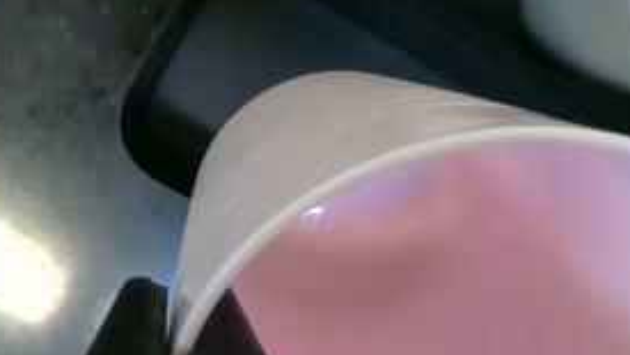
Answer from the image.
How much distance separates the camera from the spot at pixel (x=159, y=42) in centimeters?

25.7 centimeters

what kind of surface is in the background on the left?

it's a grey, shiny surface with a bright light reflecting off it.

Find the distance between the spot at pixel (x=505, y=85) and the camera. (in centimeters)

27.6 centimeters

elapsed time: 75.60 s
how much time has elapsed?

75.60 s

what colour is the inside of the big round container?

the inside is pink.

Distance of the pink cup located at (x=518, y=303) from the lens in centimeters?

15.4 centimeters

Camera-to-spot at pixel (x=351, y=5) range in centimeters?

26.6 centimeters

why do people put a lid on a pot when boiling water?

it keeps the heat in so the water boils faster.

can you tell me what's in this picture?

a close-up of a pale cup-like container with a pink inside, tilted near dark gripper tips, with a black tray and part of another pale object behind it.

